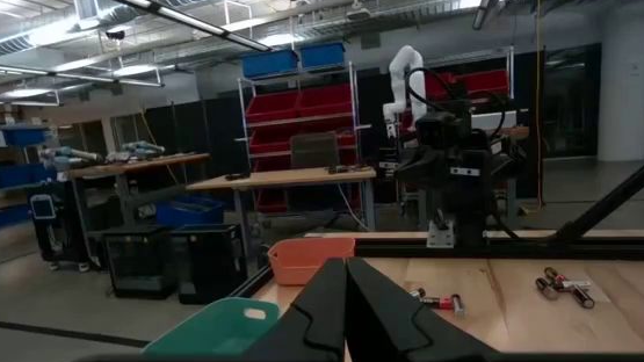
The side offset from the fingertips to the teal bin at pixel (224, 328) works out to 12.1 centimetres to the left.
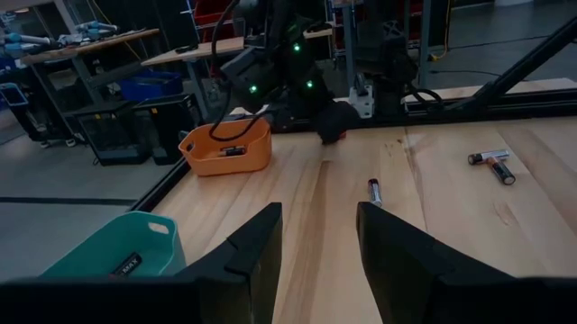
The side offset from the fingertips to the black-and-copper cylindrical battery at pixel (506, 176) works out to 25.5 centimetres to the right.
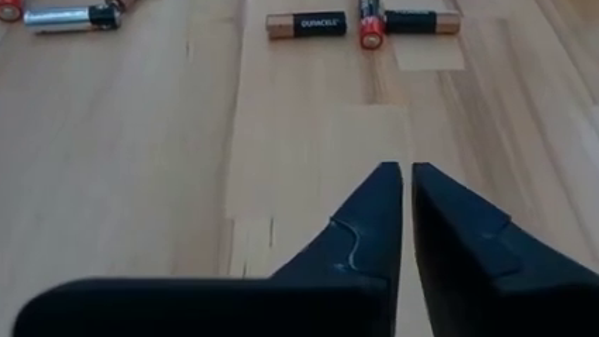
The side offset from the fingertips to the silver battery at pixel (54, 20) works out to 18.9 centimetres to the left.
